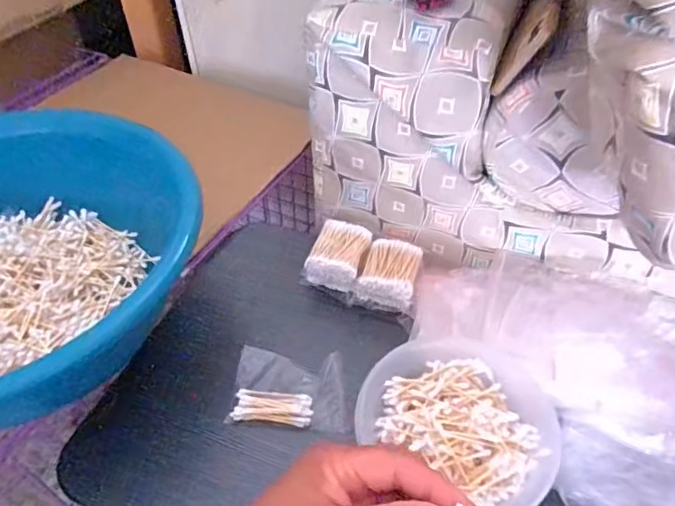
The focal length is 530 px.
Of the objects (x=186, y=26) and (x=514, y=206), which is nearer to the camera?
(x=514, y=206)

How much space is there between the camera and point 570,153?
48.9cm

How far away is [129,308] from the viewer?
446 millimetres

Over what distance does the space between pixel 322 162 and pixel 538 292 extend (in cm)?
28.0

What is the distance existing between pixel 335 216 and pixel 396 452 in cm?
40.3

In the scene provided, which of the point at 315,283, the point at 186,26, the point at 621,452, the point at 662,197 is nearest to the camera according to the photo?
the point at 662,197

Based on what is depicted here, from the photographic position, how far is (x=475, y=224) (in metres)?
0.586

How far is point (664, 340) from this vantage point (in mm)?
529

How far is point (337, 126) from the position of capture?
56.5 centimetres

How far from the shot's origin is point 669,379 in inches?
19.73

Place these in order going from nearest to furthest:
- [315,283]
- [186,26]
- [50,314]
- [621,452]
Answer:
[621,452] < [50,314] < [315,283] < [186,26]

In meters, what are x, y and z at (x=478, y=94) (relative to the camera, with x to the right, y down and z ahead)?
(0.127, -0.143, 0.475)

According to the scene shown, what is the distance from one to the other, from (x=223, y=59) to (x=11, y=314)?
0.559 meters

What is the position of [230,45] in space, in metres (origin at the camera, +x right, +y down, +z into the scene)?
(-0.181, -0.351, 0.891)

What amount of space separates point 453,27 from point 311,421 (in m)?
0.390

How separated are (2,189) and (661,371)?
2.595 feet

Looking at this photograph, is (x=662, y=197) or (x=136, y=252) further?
(x=136, y=252)

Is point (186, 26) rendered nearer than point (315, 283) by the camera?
No

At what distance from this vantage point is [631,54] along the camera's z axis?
0.300m

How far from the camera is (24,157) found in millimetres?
693

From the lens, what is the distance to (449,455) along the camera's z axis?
434mm

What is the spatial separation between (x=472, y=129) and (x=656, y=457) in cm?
34.3

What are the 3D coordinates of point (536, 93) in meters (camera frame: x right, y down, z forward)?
(0.174, -0.140, 0.463)
